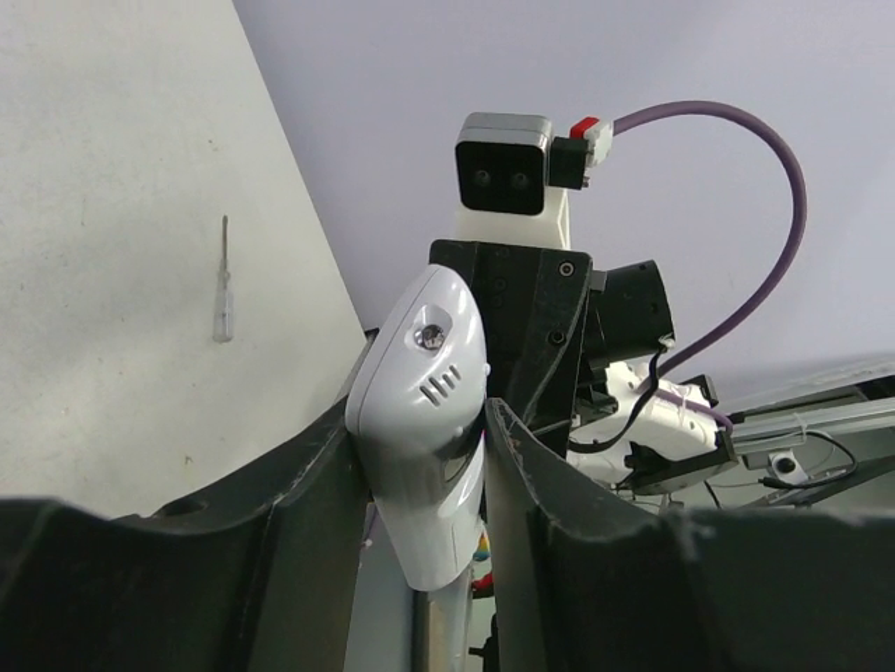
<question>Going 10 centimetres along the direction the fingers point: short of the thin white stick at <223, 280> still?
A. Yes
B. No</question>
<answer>A</answer>
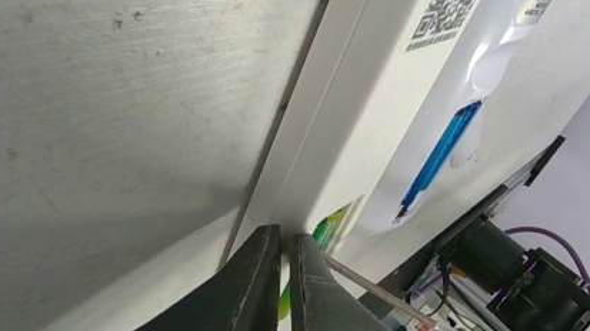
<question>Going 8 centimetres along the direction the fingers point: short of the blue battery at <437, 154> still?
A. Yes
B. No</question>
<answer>B</answer>
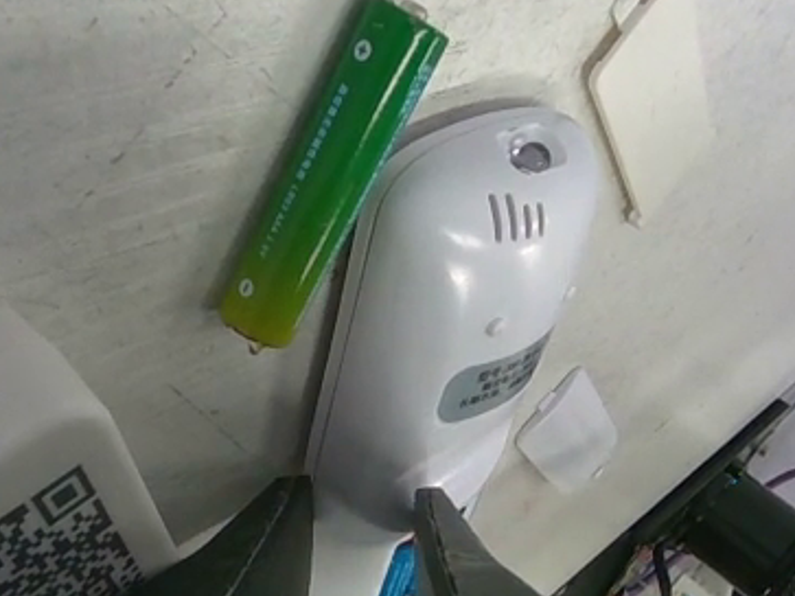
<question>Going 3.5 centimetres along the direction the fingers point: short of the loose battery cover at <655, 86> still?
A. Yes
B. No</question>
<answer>A</answer>
